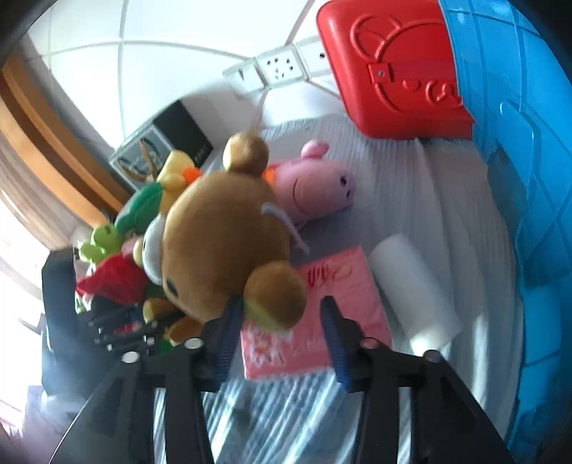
Q: Seen from the camera, which is farther off, the spot at pixel (134, 214) or the pink pig @ (315, 188)?
A: spot at pixel (134, 214)
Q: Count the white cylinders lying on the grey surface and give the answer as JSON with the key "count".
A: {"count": 1}
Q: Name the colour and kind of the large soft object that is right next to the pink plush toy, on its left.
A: A brown plush toy
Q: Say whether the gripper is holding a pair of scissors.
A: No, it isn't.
